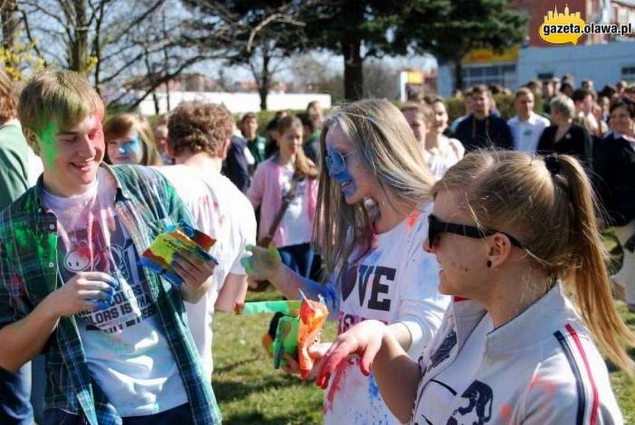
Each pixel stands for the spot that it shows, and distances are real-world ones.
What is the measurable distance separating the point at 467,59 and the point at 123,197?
34.0 meters

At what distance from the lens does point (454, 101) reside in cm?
2120

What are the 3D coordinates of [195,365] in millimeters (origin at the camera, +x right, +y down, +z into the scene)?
(-379, 476, 2273)

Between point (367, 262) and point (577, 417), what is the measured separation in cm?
107

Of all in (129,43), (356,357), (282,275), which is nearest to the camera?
(356,357)

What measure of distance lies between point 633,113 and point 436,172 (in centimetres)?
206

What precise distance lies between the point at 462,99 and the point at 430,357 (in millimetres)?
19133

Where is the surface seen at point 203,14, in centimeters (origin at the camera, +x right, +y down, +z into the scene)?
(-246, -427, 1570)

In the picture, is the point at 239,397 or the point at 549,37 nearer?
the point at 239,397

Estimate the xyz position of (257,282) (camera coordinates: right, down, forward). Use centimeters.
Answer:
(-24, 28, 295)

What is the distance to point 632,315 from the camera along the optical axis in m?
6.63

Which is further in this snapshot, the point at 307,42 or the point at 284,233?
the point at 307,42

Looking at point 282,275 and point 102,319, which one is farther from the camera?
point 282,275

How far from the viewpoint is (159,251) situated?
6.82 feet

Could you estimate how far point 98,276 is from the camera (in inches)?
79.3

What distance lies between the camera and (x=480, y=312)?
1.75m

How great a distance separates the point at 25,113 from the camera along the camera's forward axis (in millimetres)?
2146

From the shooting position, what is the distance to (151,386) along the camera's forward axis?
2.18 metres

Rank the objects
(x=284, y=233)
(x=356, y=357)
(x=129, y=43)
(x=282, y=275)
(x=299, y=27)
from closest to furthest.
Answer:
(x=356, y=357) → (x=282, y=275) → (x=284, y=233) → (x=129, y=43) → (x=299, y=27)

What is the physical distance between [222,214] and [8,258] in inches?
43.6

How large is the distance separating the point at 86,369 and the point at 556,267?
1.35 meters

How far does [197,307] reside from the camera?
8.79ft

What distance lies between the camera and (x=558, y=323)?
151 cm
